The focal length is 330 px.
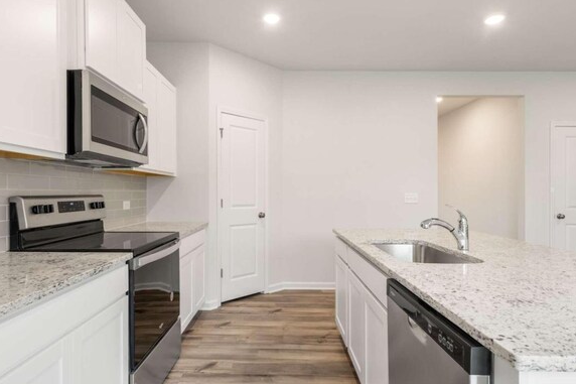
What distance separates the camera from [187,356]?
2.30 m

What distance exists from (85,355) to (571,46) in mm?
4820

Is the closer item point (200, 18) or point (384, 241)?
point (384, 241)

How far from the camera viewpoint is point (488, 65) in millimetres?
3914

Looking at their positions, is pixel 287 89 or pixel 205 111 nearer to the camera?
pixel 205 111

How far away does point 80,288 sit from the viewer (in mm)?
1161

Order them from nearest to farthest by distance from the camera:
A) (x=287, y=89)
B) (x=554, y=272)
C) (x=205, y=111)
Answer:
1. (x=554, y=272)
2. (x=205, y=111)
3. (x=287, y=89)

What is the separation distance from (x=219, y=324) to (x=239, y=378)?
89 cm

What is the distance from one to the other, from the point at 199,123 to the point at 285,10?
133cm

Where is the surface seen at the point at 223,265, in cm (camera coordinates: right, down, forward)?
(-68, 77, 341)

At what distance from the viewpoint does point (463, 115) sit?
5.80m

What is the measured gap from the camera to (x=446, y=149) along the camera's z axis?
20.8 ft

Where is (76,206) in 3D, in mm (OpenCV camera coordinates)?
(-1309, 87, 2018)

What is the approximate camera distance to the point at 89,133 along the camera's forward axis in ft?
5.09

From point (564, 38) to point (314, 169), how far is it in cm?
280

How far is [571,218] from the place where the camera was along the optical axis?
4.09 m

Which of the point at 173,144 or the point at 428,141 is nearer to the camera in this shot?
the point at 173,144

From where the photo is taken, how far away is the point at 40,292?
3.10ft

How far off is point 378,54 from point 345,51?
1.23ft

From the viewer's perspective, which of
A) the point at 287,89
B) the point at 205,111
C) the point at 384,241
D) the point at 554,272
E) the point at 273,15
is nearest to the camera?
the point at 554,272

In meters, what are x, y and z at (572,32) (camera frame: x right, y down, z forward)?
(2.70, -1.51, 3.18)

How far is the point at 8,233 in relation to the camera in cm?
156

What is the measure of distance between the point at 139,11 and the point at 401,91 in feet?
9.75
